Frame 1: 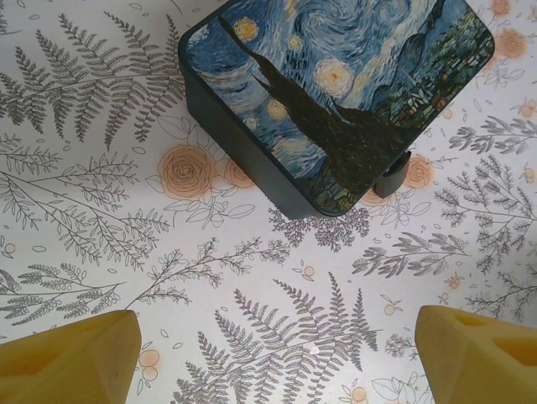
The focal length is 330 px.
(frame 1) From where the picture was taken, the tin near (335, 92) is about 7.3 inches away.
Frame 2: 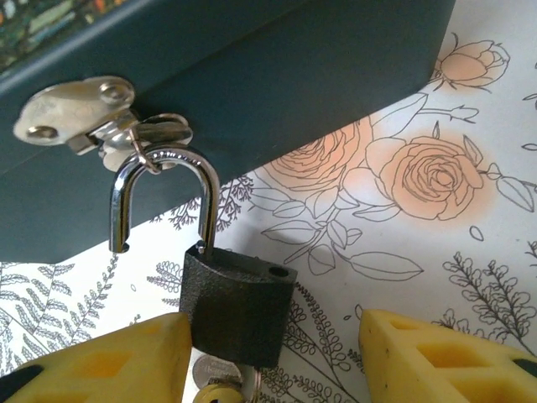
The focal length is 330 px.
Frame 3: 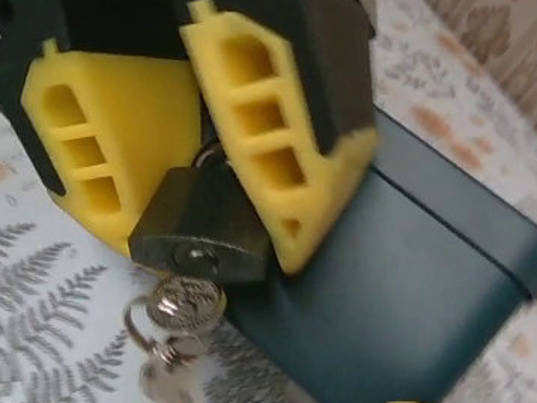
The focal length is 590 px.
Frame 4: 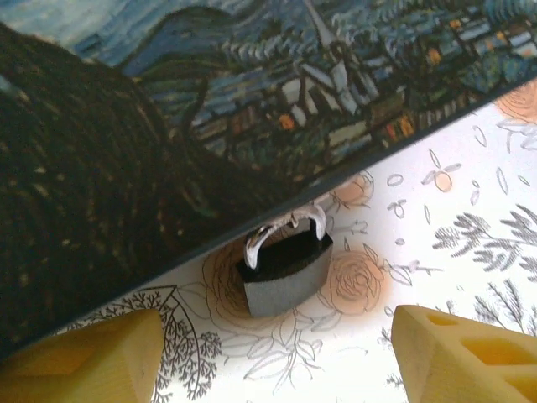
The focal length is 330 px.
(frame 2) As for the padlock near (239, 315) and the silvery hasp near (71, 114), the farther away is the padlock.
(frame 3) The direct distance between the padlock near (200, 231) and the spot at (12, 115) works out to 2.0 inches.
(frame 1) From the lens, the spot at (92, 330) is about 3.0 inches away.
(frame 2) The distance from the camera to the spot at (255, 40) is 2.5 inches.
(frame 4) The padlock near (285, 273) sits 3.9 inches from the camera.
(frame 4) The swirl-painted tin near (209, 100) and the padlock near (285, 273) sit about 2.4 inches from each other.
